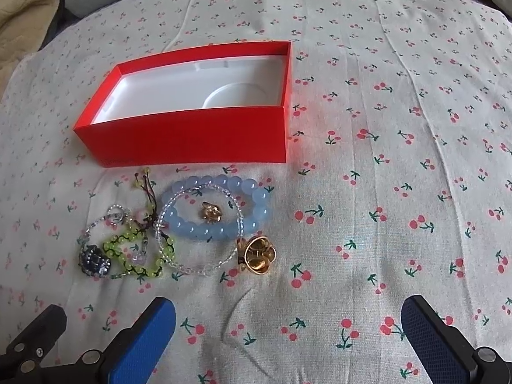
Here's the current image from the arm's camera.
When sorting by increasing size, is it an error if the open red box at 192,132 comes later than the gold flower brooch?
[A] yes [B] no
B
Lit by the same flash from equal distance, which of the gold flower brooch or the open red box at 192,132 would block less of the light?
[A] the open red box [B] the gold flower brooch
B
